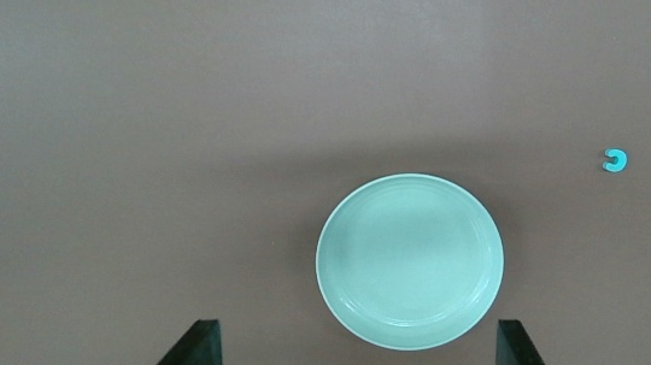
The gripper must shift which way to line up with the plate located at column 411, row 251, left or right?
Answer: right
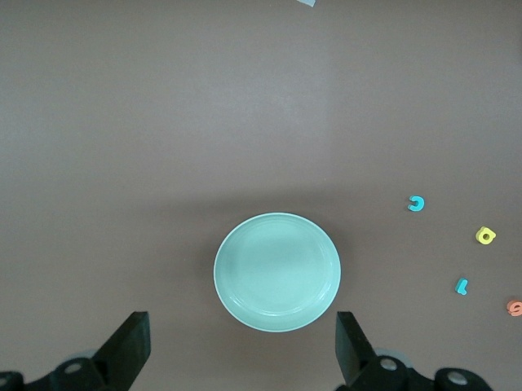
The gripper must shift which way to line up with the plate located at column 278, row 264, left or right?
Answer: right
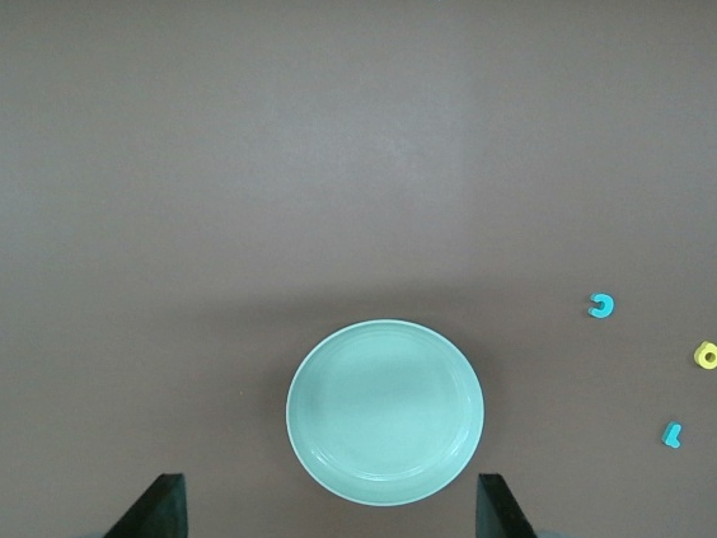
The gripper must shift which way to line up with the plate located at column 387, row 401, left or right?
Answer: right
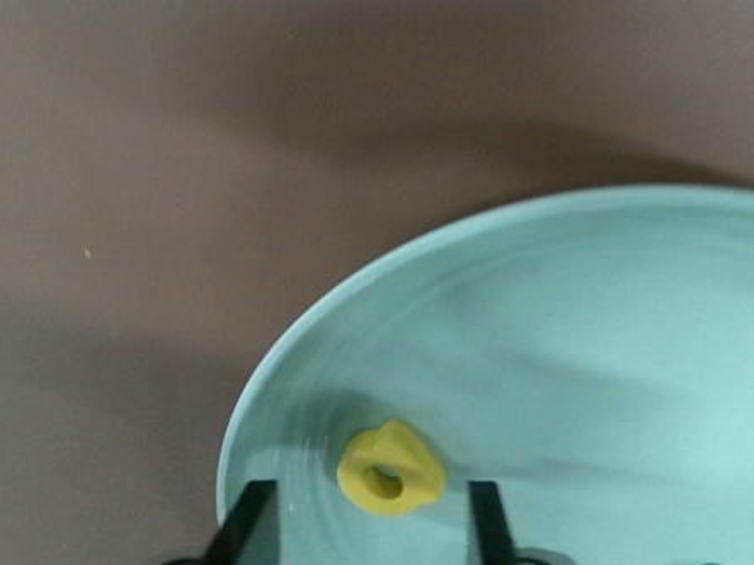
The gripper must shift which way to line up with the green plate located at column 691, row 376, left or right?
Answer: right
